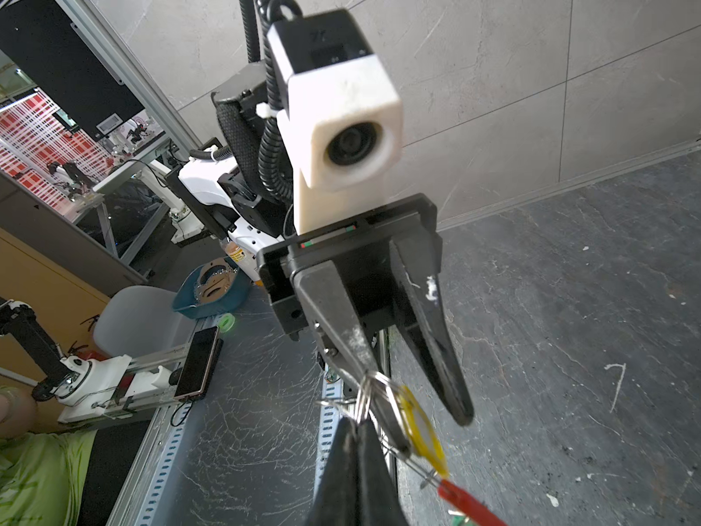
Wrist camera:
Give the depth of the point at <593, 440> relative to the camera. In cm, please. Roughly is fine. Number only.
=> 36
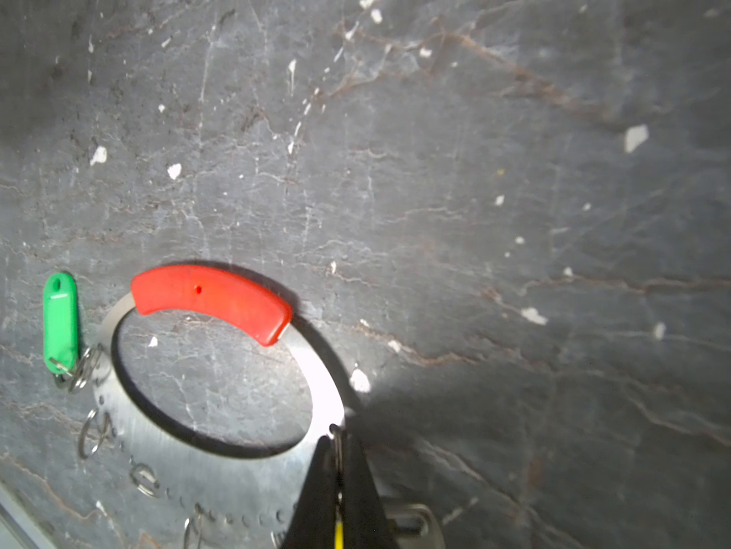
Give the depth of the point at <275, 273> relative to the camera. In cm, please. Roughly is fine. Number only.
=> 11
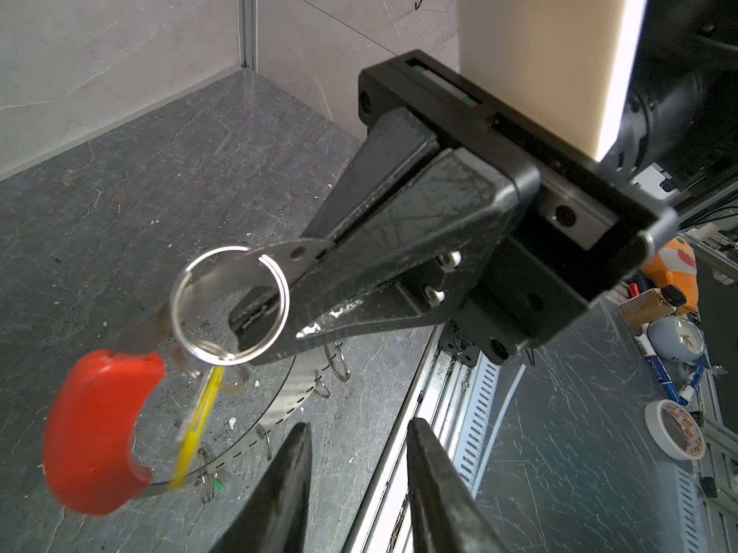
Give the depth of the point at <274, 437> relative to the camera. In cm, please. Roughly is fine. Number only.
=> 41
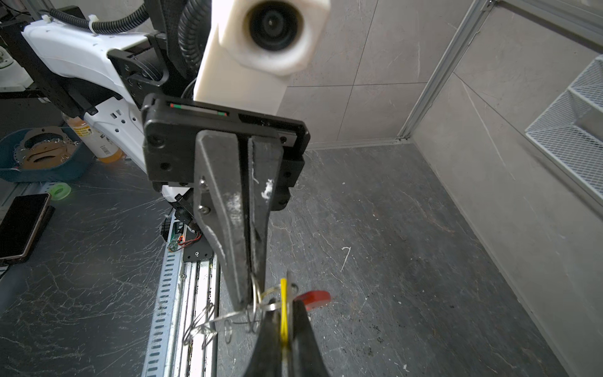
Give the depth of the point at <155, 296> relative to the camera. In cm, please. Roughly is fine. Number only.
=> 47
